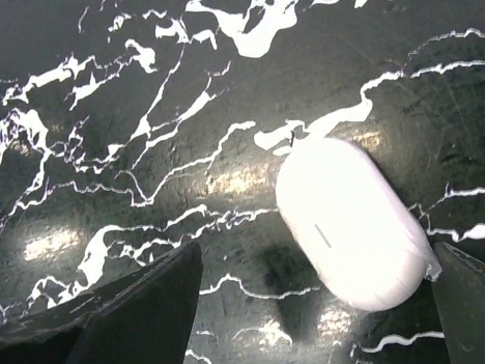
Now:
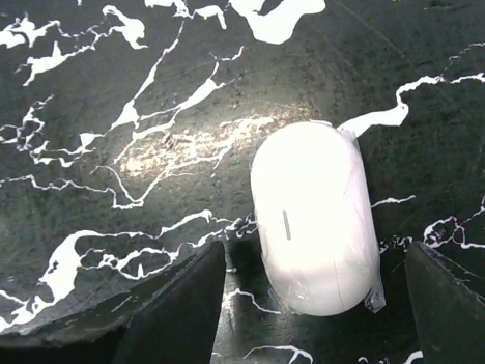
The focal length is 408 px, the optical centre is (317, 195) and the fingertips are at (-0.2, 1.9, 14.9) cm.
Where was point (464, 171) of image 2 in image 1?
[427, 159]
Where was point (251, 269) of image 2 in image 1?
[239, 256]
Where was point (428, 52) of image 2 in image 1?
[388, 51]
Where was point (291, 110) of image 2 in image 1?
[270, 113]
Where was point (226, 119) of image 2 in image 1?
[217, 125]
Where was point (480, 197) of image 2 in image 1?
[443, 184]
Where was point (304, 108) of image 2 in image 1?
[281, 110]
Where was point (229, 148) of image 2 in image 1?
[220, 150]
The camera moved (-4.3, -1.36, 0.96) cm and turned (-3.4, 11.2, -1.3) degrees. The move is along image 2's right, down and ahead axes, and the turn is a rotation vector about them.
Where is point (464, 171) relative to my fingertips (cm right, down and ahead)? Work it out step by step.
Match in image 1: (427, 159)
Lens distortion: small
Corrected for the turn = (427, 159) rotated by (3.4, -11.2, 1.3) degrees = (346, 138)
Disparity in x = 346 - 464 = -118 px
Pixels from centre = 346 - 317 = 29 px
Depth = (focal length * move right - pixels from centre * move ahead) / disparity = (408 * (-4.3) - 29 * 0.96) / (-118) = (-1754.4 - 27.84) / (-118) = -1782.24 / (-118) = 15.1 cm
Right of the camera = (x - centre x) * depth / focal length = (464 - 317) * 15.1 / 408 = 5.4 cm
Down from the camera = (y - centre y) * depth / focal length = (171 - 195) * 15.1 / 408 = -0.9 cm
Offset = (right, down, depth) - fingertips = (5.4, -0.9, 15.1) - (-0.2, 1.9, 14.9) = (5.6, -2.8, 0.2) cm
Would the fingertips close on that exact spot? no
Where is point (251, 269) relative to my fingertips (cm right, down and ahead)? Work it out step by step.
Match in image 1: (239, 256)
Lens distortion: small
Corrected for the turn = (239, 256) rotated by (3.4, -11.2, 1.3) degrees = (152, 231)
Disparity in x = 152 - 251 = -99 px
Pixels from centre = 152 - 317 = -165 px
Depth = (focal length * move right - pixels from centre * move ahead) / disparity = (408 * (-4.3) - (-165) * 0.96) / (-99) = (-1754.4 - (-158.4)) / (-99) = -1596 / (-99) = 16.1 cm
Right of the camera = (x - centre x) * depth / focal length = (251 - 317) * 16.1 / 408 = -2.6 cm
Down from the camera = (y - centre y) * depth / focal length = (269 - 195) * 16.1 / 408 = 2.9 cm
Offset = (right, down, depth) - fingertips = (-2.6, 2.9, 16.1) - (-0.2, 1.9, 14.9) = (-2.4, 1.0, 1.2) cm
Would the fingertips close on that exact spot? maybe
